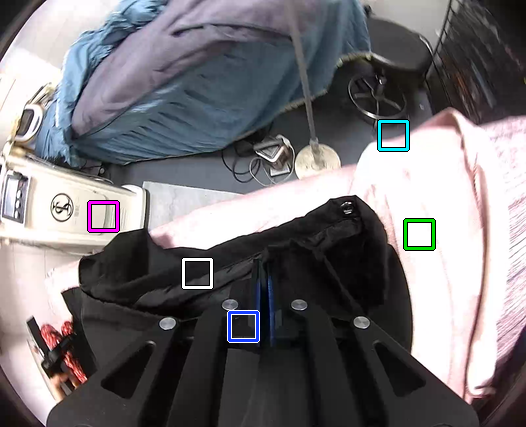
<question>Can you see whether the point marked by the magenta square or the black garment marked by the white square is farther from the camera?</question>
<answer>Probably the point marked by the magenta square.</answer>
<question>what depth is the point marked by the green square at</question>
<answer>15.3 centimeters.</answer>
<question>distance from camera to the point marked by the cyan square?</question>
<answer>Around 86.8 centimeters.</answer>
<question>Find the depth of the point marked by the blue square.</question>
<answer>6.8 centimeters or so.</answer>
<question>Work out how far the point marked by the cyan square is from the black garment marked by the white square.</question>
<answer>approx 114.3 centimeters</answer>
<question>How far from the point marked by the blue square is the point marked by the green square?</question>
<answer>It comes to 18.4 centimeters.</answer>
